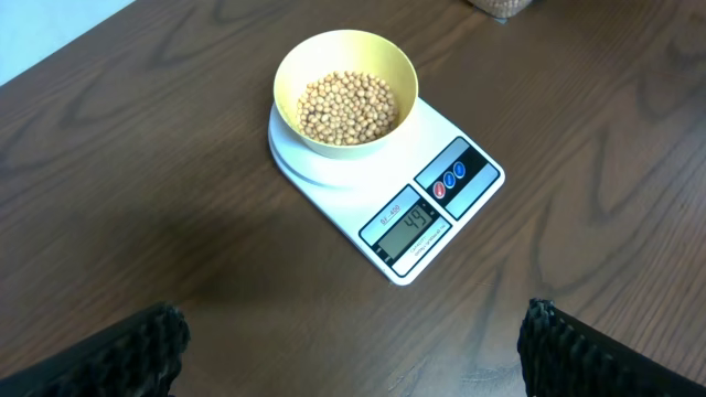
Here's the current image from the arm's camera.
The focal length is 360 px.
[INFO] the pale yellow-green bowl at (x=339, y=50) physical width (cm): 11.8
